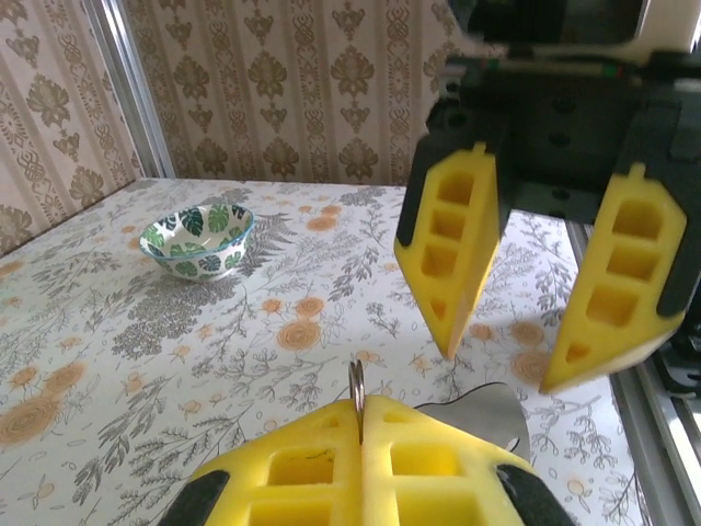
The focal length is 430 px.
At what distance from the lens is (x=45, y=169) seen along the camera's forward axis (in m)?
0.623

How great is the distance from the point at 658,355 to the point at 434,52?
1.534 feet

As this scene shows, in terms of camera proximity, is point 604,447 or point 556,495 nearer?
point 556,495

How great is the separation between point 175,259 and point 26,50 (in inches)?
16.94

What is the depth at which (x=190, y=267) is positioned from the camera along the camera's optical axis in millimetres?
434

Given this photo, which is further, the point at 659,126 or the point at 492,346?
the point at 492,346

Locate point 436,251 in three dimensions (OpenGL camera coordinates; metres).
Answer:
(0.026, 0.004, -0.136)

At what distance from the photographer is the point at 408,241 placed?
0.138 m

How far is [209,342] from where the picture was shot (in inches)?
15.37

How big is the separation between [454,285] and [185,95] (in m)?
0.750

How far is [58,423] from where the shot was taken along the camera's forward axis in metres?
0.323

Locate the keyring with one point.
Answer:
[357,384]

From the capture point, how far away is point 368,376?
0.342 meters

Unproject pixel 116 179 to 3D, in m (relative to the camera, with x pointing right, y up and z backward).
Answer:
(-0.420, 0.149, -0.749)

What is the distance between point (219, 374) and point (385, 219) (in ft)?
0.998

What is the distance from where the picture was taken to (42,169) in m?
0.619

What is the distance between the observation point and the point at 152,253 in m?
0.441

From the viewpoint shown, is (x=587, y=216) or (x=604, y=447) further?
(x=604, y=447)
